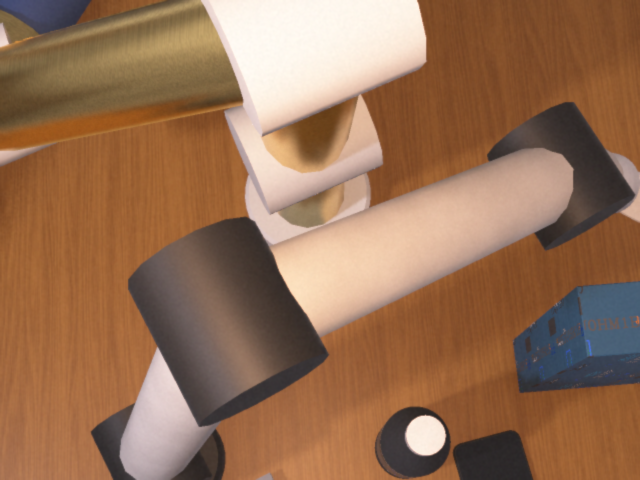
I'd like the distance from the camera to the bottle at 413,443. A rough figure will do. approx. 761 mm
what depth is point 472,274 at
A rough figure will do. approx. 1029 mm
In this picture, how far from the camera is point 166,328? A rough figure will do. approx. 493 mm
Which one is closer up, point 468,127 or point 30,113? point 30,113
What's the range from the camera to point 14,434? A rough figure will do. approx. 994 mm
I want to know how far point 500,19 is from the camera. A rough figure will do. approx. 1101 mm
